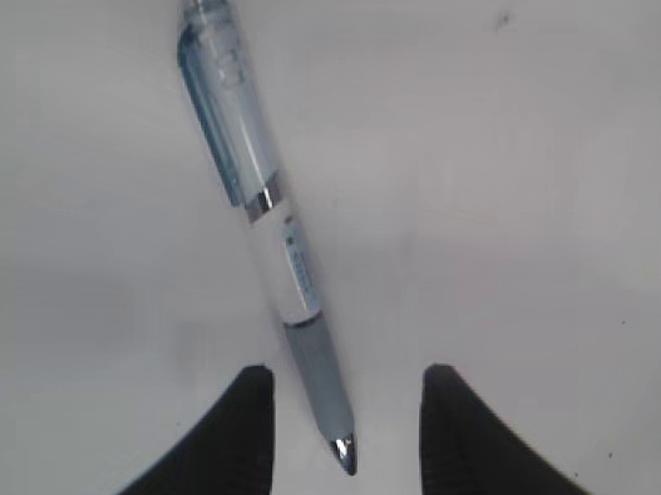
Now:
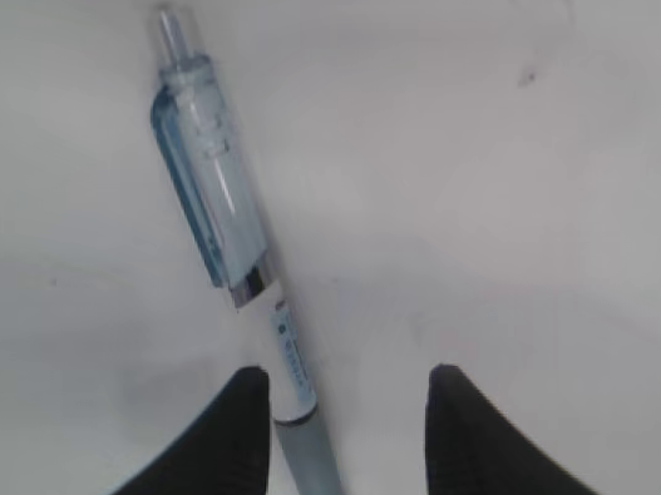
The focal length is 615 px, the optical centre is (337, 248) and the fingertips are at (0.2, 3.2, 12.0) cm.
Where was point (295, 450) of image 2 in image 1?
[301, 350]
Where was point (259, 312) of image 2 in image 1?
[269, 225]
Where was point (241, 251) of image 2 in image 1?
[255, 172]
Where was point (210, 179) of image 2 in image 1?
[227, 108]
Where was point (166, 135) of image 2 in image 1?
[190, 71]
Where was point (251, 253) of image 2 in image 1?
[263, 174]
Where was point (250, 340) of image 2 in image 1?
[263, 253]
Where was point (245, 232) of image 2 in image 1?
[258, 155]
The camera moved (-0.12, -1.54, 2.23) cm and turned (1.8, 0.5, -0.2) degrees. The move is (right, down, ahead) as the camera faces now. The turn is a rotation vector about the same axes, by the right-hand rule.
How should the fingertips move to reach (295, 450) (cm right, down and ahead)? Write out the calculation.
In image 1: (301, 350)
Lens distortion: small
With the camera's turn undone = (301, 350) rotated by (-1.8, -0.5, 0.2) degrees = (295, 370)
Shift in y = 370 − 450 = -80 px
Pixels from centre = 370 − 248 = 122 px
Depth = (focal length × move down − pixels from centre × move ahead) / shift = (615 × (-1.54) − 122 × 2.23) / (-80) = (-947.1 − 272.06) / (-80) = -1219.16 / (-80) = 15.2 cm
Right of the camera = (x − centre x) × depth / focal length = (295 − 337) × 15.2 / 615 = -1.0 cm
Down from the camera = (y − centre y) × depth / focal length = (450 − 248) × 15.2 / 615 = 5.0 cm
From the fingertips = (right, down, depth) − fingertips = (-1.0, 5.0, 15.2) − (0.2, 3.2, 12.0) = (-1.2, 1.8, 3.2) cm
Between the fingers? no
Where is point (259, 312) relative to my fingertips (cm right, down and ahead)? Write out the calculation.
In image 1: (269, 225)
Lens distortion: small
With the camera's turn undone = (269, 225) rotated by (-1.8, -0.5, 0.2) degrees = (264, 244)
Shift in y = 244 − 312 = -68 px
Pixels from centre = 244 − 248 = -4 px
Depth = (focal length × move down − pixels from centre × move ahead) / shift = (615 × (-1.54) − (-4) × 2.23) / (-68) = (-947.1 − (-8.92)) / (-68) = -938.18 / (-68) = 13.8 cm
Right of the camera = (x − centre x) × depth / focal length = (259 − 337) × 13.8 / 615 = -1.8 cm
Down from the camera = (y − centre y) × depth / focal length = (312 − 248) × 13.8 / 615 = 1.4 cm
From the fingertips = (right, down, depth) − fingertips = (-1.8, 1.4, 13.8) − (0.2, 3.2, 12.0) = (-2.0, -1.8, 1.8) cm
Between the fingers? no
